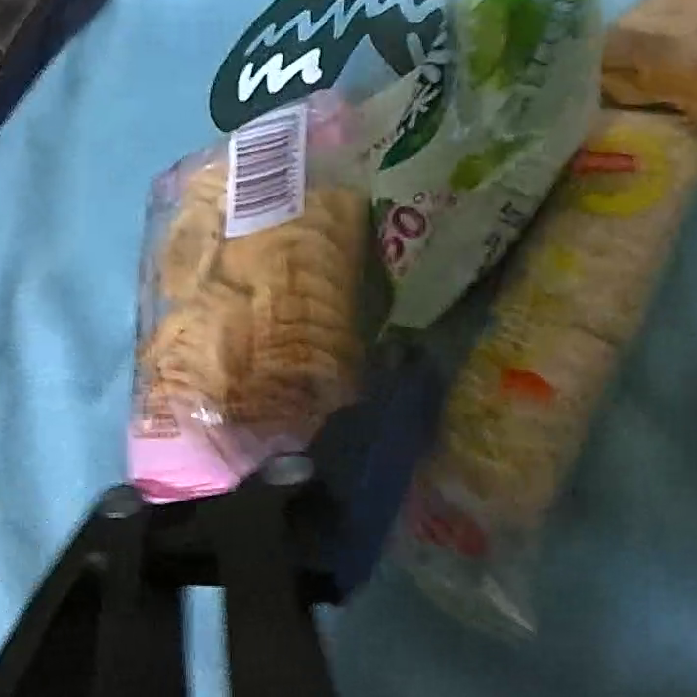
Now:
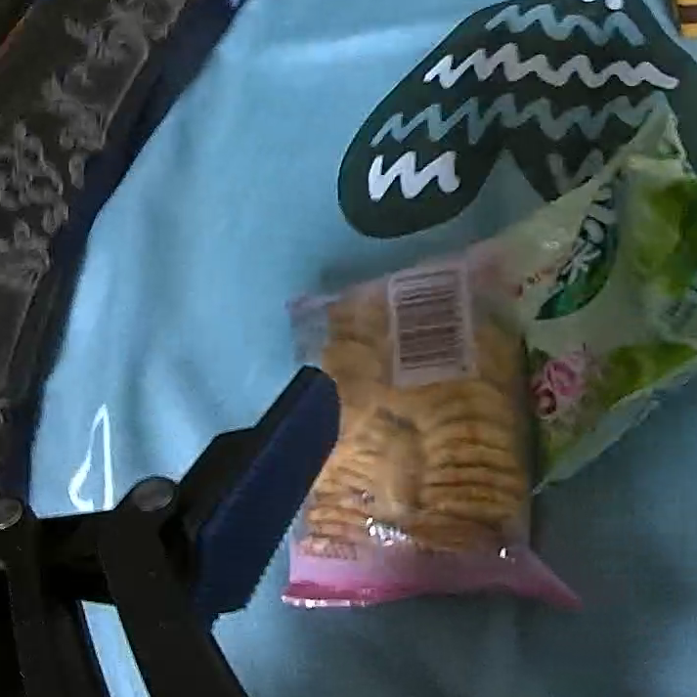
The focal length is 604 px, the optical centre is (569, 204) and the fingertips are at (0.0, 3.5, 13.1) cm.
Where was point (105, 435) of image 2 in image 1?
out of view
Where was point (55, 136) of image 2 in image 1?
out of view
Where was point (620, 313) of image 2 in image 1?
[457, 135]
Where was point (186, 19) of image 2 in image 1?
out of view
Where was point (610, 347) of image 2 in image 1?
[449, 171]
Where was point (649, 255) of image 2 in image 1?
[478, 63]
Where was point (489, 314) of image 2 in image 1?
[330, 172]
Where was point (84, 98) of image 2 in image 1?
out of view
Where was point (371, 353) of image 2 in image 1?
[210, 209]
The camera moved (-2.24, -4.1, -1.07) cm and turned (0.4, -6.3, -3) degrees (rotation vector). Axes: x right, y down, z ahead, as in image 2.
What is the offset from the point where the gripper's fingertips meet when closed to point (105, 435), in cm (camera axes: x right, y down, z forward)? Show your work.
Same point in image 1: out of view, so can't triangulate
Depth ≈ 15.5 cm
Right of the camera ≈ -16.5 cm
Down from the camera ≈ 8.2 cm
Offset = (right, down, depth) - fingertips = (-16.5, 8.2, 15.5) - (0.0, 3.5, 13.1) = (-16.5, 4.7, 2.4) cm
Would the fingertips close on that exact spot? no
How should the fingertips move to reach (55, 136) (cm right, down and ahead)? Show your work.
Same point in image 1: out of view, so can't triangulate
Depth ≈ 18.3 cm
Right of the camera ≈ -21.6 cm
Down from the camera ≈ -2.9 cm
Offset = (right, down, depth) - fingertips = (-21.6, -2.9, 18.3) - (0.0, 3.5, 13.1) = (-21.6, -6.4, 5.2) cm
Would the fingertips close on that exact spot? no
